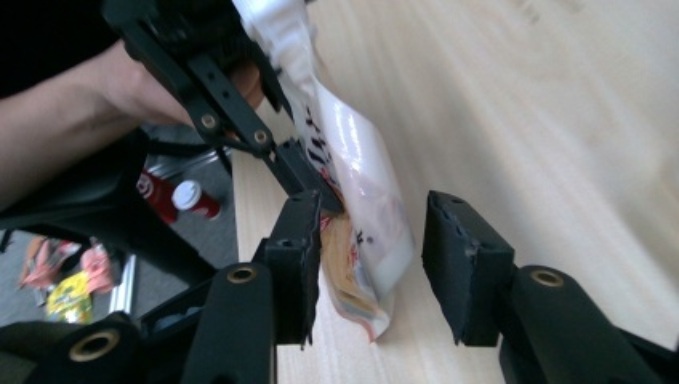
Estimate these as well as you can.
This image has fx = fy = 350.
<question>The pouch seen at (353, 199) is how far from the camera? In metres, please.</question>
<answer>0.122 m</answer>
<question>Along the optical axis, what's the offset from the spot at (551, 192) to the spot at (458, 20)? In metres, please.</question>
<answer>0.082 m</answer>
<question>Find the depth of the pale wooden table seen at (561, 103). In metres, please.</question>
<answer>0.219 m</answer>
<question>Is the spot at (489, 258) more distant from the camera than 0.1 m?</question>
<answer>No</answer>
